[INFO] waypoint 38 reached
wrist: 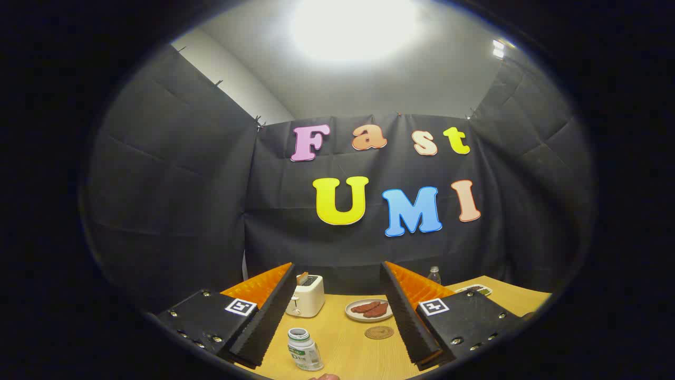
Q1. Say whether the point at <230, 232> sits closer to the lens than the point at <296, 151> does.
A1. Yes

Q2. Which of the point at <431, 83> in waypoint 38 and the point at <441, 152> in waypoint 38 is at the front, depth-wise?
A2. point at <441, 152> in waypoint 38

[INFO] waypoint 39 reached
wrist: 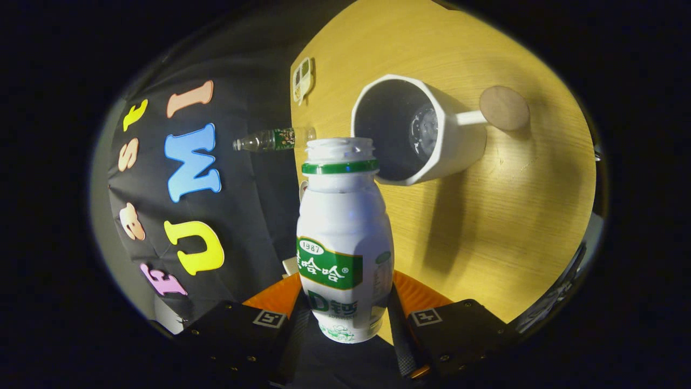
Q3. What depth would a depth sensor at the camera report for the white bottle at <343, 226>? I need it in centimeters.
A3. 7.7

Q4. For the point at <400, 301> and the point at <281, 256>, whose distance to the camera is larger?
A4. point at <281, 256>

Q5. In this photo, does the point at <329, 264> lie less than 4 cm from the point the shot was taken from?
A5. No

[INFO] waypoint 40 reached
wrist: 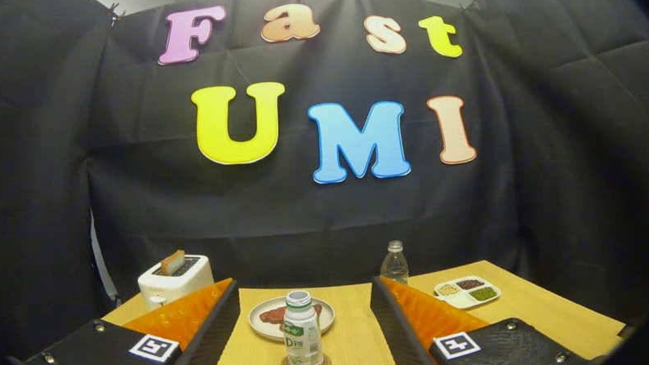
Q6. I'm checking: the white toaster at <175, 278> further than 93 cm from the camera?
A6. No

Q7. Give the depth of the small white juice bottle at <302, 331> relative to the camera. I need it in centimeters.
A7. 32.2

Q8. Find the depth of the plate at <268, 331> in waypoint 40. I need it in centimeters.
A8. 48.4

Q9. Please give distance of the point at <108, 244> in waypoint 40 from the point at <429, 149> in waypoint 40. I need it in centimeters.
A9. 122.8

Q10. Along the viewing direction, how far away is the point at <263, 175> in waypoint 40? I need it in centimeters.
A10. 81.1

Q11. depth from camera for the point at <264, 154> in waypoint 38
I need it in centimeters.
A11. 109.2

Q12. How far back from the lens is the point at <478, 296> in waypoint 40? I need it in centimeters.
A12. 51.3

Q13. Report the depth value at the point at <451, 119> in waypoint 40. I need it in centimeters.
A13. 92.5

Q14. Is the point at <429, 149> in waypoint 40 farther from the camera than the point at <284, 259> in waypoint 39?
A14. Yes

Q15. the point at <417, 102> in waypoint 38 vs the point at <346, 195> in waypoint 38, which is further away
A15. point at <417, 102> in waypoint 38

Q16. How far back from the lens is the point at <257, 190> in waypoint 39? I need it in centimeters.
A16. 68.7

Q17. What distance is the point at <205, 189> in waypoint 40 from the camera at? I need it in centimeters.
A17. 77.6

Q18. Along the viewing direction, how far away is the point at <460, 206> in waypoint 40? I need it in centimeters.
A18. 91.2

